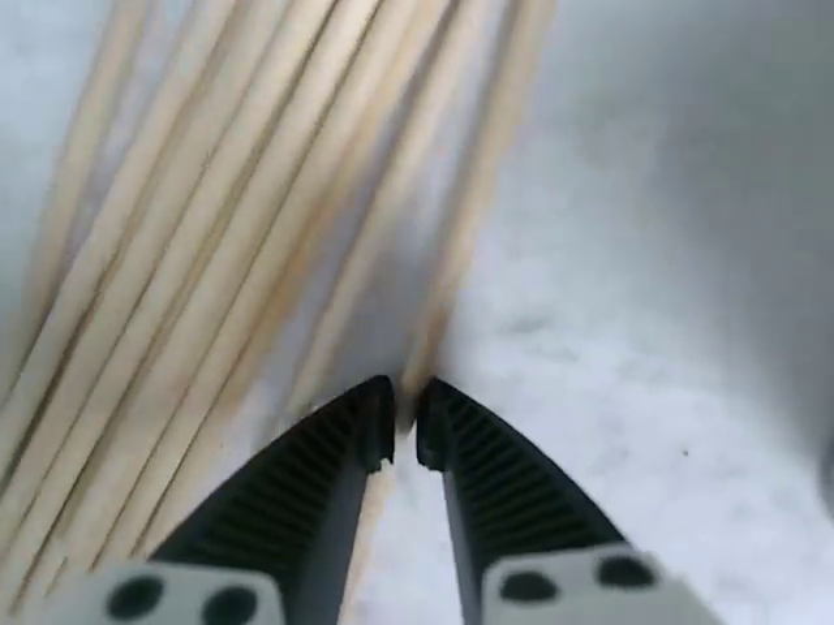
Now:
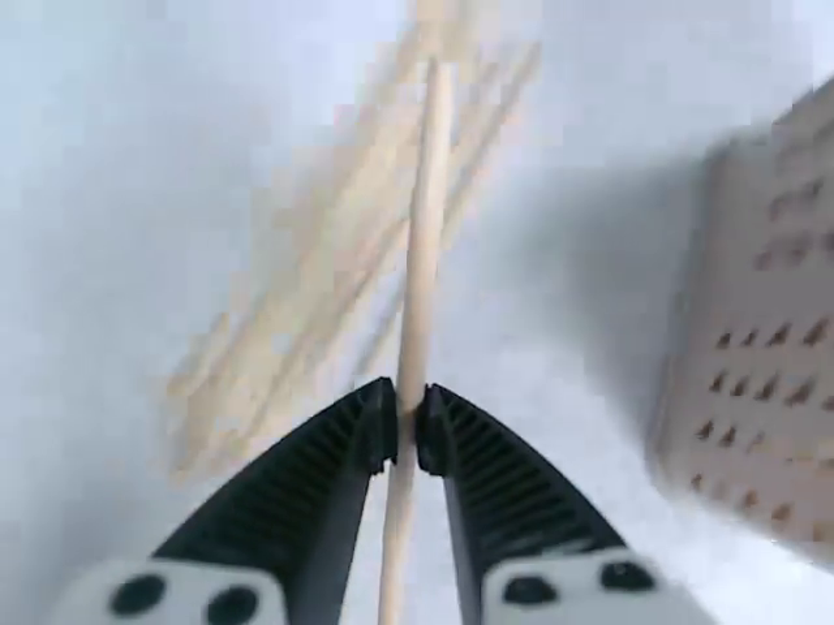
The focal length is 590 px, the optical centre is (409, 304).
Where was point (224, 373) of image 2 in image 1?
[81, 438]
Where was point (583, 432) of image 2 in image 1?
[735, 475]
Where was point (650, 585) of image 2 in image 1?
on the gripper
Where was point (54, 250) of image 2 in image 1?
out of view
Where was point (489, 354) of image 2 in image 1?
[547, 359]
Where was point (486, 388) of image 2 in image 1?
[547, 418]
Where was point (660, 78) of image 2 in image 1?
out of view
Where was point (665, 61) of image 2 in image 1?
out of view
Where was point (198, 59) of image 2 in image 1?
out of view
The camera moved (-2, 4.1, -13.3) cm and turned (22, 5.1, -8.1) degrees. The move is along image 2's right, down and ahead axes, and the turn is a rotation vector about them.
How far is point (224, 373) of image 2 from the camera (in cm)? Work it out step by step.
Same point in image 1: (81, 438)
Lens distortion: small
With the camera's turn undone = (81, 438) rotated by (-22, -5.1, 8.1) degrees = (-96, 663)
Parallax in x = -96 - 224 = -320 px
Pixels from centre = -96 - 409 = -505 px
Depth = (focal length * move right - pixels from centre * move ahead) / parallax = (590 * (-2) - (-505) * (-13.3)) / (-320) = (-1180 - 6716.5) / (-320) = -7896.5 / (-320) = 24.7 cm
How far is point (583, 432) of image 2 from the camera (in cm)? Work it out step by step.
Same point in image 1: (735, 475)
Lens distortion: small
With the camera's turn undone = (735, 475) rotated by (-22, -5.1, 8.1) degrees = (686, 804)
Parallax in y = 804 - 432 = 372 px
Pixels from centre = 804 - 304 = 500 px
Depth = (focal length * move down - pixels from centre * move ahead) / parallax = (590 * 4.1 - 500 * (-13.3)) / 372 = (2419 - (-6650)) / 372 = 9069 / 372 = 24.4 cm
